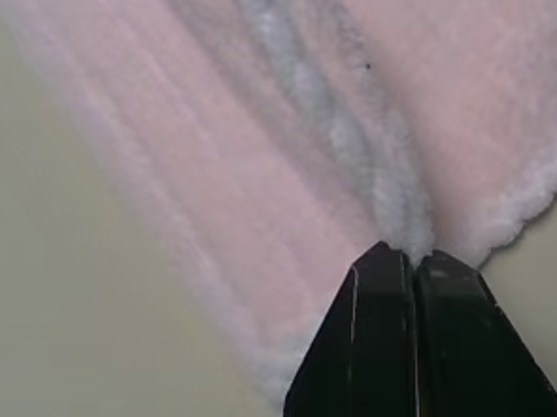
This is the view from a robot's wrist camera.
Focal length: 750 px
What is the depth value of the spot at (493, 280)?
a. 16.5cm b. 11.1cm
a
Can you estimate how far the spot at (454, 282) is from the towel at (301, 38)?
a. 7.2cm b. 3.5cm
a
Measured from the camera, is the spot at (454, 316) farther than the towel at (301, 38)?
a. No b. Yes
a
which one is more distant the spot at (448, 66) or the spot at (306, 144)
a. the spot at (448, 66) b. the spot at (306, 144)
a
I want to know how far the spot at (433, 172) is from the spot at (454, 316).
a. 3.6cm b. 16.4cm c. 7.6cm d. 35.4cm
c
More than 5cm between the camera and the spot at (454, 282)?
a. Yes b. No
a
